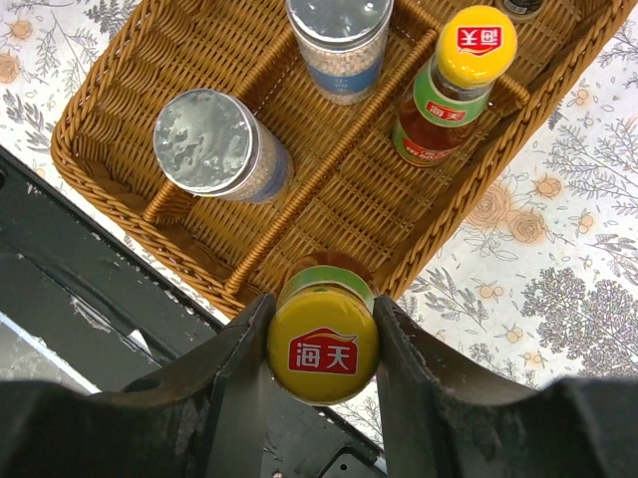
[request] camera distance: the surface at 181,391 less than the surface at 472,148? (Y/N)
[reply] Y
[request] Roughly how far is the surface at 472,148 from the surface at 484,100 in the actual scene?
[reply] Around 15.1 cm
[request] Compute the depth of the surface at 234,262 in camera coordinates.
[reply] Around 39.1 cm
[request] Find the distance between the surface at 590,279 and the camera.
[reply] Around 37.5 cm
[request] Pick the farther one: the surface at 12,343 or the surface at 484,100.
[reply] The surface at 12,343
